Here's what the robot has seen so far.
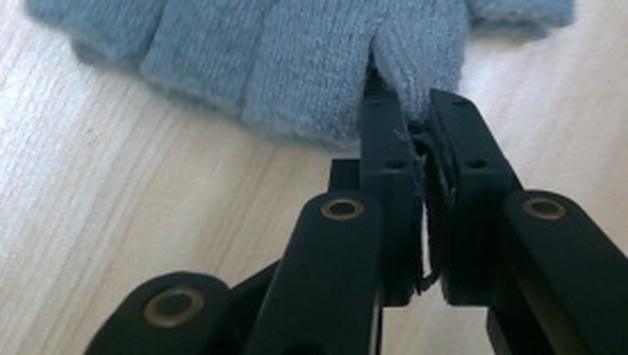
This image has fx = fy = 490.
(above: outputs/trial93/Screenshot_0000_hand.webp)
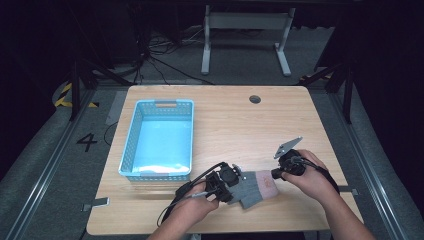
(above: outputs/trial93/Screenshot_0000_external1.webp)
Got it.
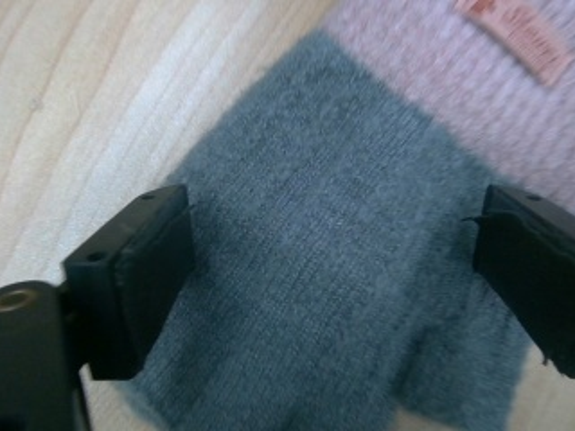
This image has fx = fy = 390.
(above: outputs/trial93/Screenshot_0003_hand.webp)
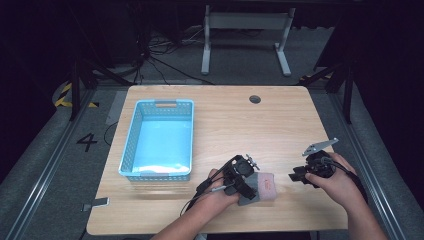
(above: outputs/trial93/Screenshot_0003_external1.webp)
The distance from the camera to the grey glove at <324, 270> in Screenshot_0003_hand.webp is 10 cm.
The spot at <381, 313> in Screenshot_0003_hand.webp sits 10 cm from the camera.
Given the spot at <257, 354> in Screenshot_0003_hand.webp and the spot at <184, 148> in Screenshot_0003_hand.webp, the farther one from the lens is the spot at <184, 148> in Screenshot_0003_hand.webp.
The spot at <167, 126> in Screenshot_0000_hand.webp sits 13 cm from the camera.
